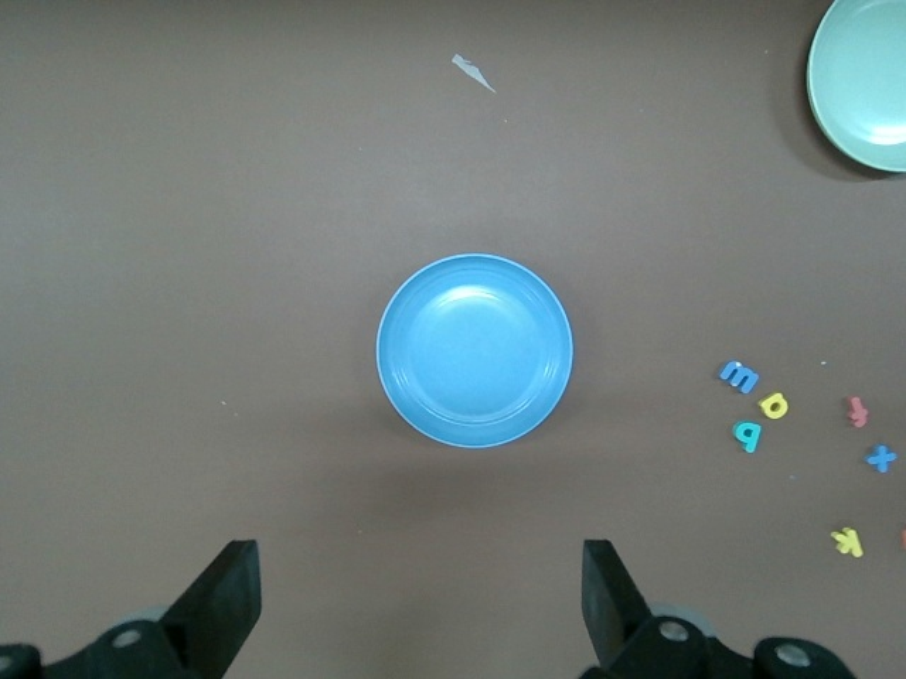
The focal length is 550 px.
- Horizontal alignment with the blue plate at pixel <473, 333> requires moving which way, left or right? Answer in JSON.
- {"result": "right"}
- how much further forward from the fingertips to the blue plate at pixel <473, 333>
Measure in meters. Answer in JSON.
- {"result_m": 0.405}
